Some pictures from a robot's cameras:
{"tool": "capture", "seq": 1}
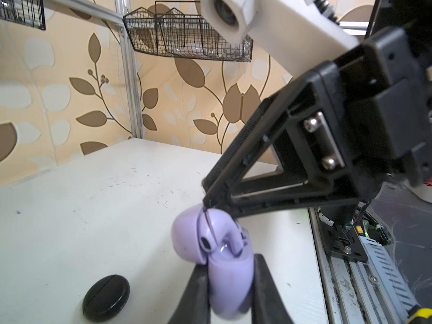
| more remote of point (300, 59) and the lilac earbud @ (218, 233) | point (300, 59) |
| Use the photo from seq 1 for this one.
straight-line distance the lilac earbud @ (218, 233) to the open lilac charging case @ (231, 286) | 2 centimetres |
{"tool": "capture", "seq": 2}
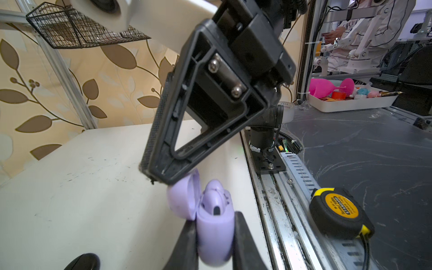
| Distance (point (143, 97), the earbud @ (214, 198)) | 74 centimetres |
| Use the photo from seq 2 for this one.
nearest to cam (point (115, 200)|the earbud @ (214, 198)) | the earbud @ (214, 198) |
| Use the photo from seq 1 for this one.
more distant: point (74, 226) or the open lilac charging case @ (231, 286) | point (74, 226) |
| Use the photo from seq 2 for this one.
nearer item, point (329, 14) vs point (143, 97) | point (329, 14) |
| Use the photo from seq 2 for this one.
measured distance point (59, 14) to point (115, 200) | 62 centimetres |
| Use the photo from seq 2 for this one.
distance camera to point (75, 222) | 30 centimetres |
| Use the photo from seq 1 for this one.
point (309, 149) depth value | 9 centimetres |
